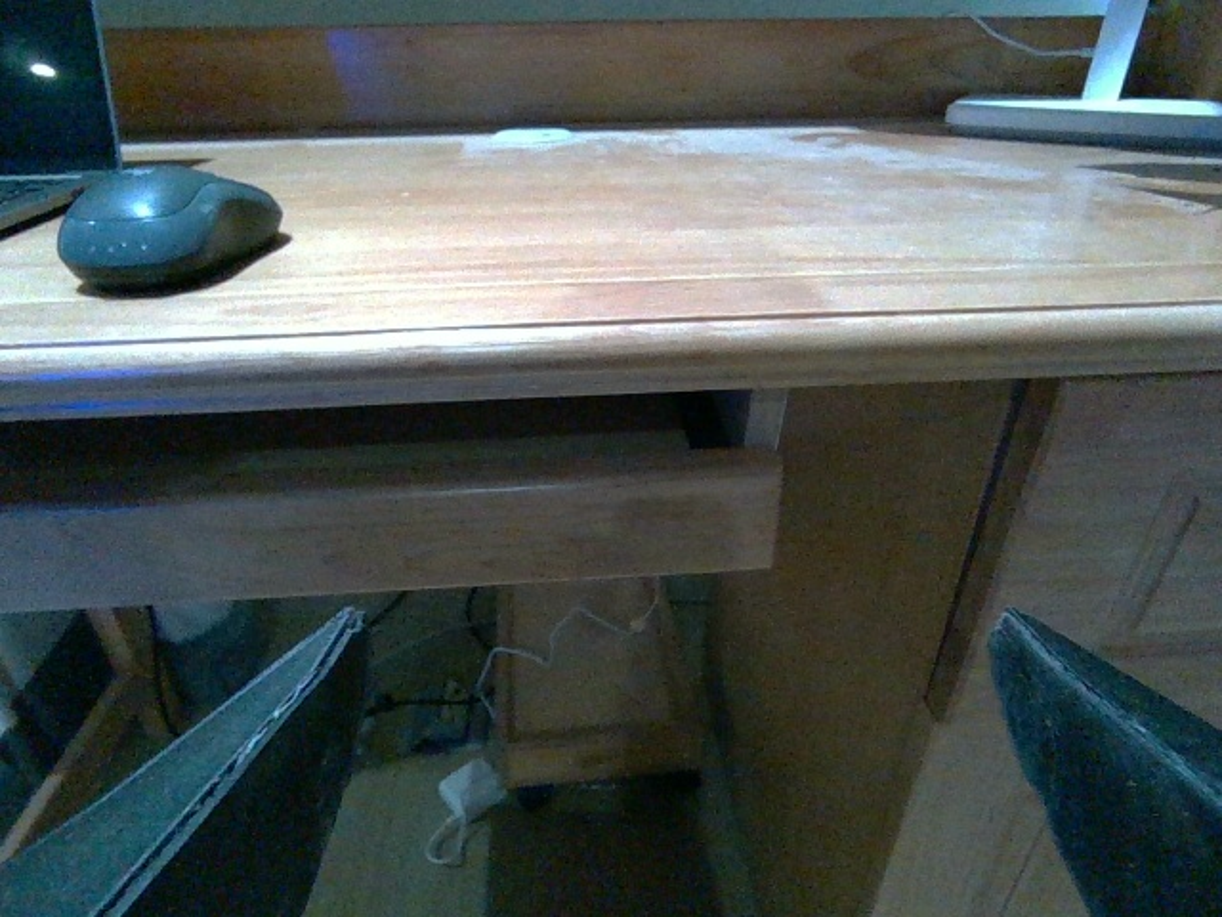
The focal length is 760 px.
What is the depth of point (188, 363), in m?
0.24
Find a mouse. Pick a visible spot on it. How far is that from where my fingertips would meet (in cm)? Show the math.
Where the fingertips would meet: pixel (671, 638), depth ~ 10.0 cm
Mouse: pixel (165, 224), depth ~ 27.5 cm
Forward = object depth - fingertip depth = 27.5 - 10.0 = 17.5 cm
Right of the fingertips ~ -17.1 cm
Down from the fingertips ~ -11.1 cm
Straight-line distance = sqrt(forward**2 + right**2 + down**2) = sqrt(17.5**2 + (-17.1)**2 + (-11.1)**2) = 26.9 cm
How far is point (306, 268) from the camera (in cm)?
30.6
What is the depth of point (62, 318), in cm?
25.8
